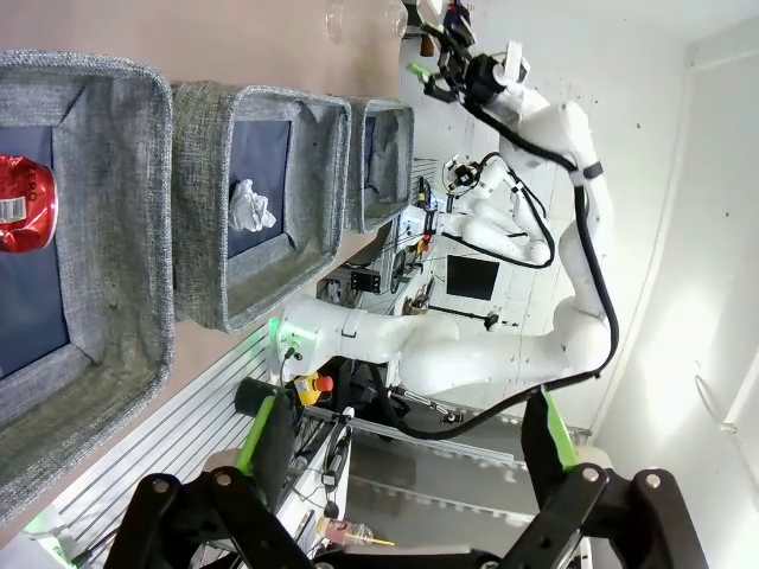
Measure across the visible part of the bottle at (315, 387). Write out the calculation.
Physical size ≈ 9.1 cm
Edge pixels: (298, 394), (332, 382)
Apparent size = sqrt((332 - 298)^2 + (394 - 382)^2) = 36 px
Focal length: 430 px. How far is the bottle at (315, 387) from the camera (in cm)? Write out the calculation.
Depth = focal length * physical size / apparent size = 430 * 9.1 / 36 = 108.7 cm
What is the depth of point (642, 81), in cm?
267.1
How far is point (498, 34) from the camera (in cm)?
287.5
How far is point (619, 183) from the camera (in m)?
3.023
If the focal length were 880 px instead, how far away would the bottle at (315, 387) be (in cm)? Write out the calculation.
Depth = focal length * physical size / apparent size = 880 * 9.1 / 36 = 222.4 cm
